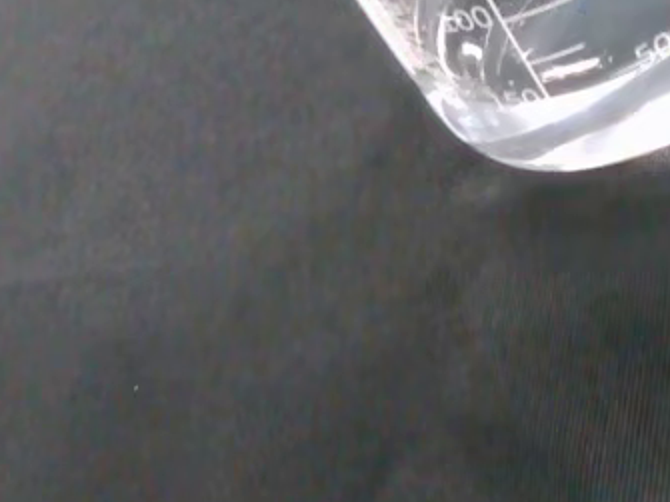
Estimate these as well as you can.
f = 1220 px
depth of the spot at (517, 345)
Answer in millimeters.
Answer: Approx. 181 mm.
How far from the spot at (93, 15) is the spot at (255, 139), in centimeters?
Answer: Approx. 8.8 cm.
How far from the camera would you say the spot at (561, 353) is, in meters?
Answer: Approx. 0.177 m.
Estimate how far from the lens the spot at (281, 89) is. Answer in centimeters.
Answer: Approx. 24.9 cm.
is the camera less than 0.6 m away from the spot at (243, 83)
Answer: Yes.
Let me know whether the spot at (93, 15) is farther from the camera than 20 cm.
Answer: Yes.
